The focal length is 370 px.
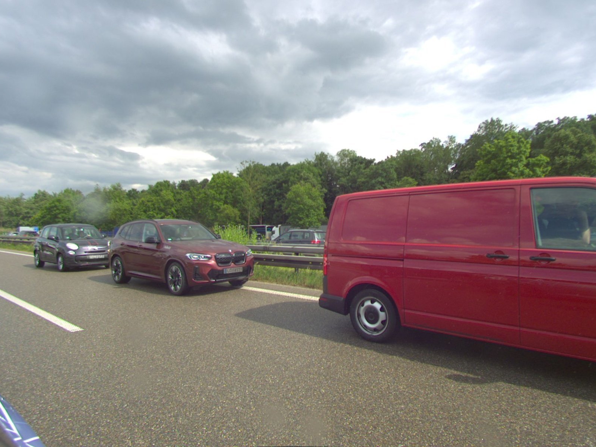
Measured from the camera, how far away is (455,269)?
3944mm

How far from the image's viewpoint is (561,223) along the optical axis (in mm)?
3488

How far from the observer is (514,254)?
363 centimetres

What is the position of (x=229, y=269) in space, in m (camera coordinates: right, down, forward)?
(-1.47, 0.96, 7.94)

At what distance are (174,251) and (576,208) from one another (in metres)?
6.93

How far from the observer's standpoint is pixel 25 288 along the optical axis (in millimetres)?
9536

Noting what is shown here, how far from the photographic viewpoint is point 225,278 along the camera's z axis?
312 inches

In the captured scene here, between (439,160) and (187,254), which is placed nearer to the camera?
(187,254)

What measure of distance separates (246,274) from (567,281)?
20.0ft

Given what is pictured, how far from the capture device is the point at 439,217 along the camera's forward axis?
13.6ft

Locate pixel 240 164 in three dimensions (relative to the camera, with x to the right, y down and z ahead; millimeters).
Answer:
(-9130, -9046, 58936)

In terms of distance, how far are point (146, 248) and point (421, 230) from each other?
22.3 feet

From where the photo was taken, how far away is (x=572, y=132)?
4705 centimetres

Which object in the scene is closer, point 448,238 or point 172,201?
point 448,238

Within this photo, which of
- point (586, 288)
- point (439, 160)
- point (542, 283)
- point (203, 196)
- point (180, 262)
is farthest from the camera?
point (439, 160)

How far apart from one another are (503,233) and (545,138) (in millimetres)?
64620

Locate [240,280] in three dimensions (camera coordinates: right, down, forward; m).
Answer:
(-1.30, 1.24, 8.36)

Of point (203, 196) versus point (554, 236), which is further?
point (203, 196)

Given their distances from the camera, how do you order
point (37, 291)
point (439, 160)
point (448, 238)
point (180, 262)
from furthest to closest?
1. point (439, 160)
2. point (37, 291)
3. point (180, 262)
4. point (448, 238)

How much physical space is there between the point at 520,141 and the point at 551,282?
33.3 meters

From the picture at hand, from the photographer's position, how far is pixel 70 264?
12417 millimetres

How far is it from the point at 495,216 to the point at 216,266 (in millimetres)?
5651

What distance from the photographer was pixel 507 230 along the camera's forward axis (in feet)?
12.0
